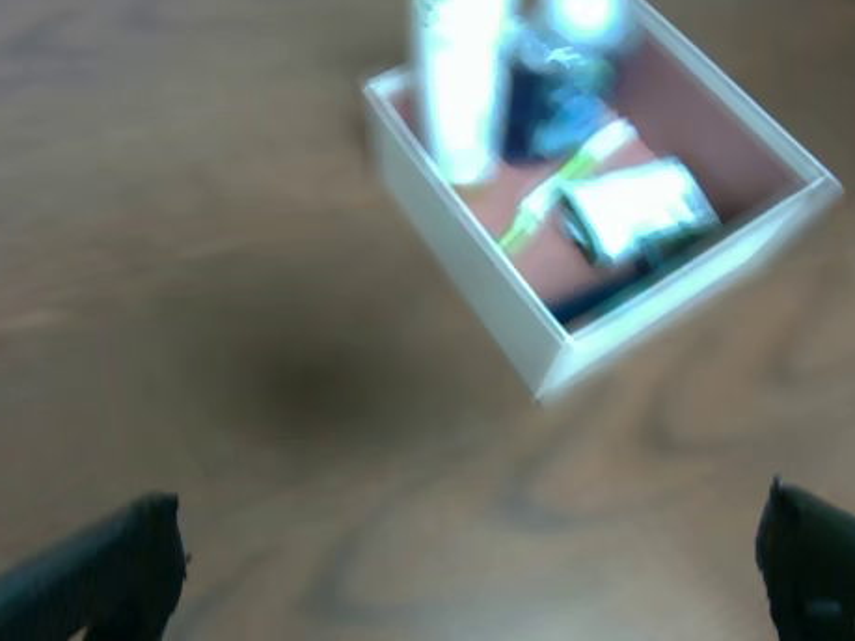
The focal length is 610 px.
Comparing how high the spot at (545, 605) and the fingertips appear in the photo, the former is lower.
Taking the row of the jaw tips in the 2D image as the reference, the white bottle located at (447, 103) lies above it.
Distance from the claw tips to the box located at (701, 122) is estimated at 37.1 cm.
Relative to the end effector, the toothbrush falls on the right.
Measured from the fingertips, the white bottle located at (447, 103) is 27.4 cm away.
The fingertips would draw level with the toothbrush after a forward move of 38.9 cm.
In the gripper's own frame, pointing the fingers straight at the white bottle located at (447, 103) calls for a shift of 0.6 cm left and 2.7 cm up.
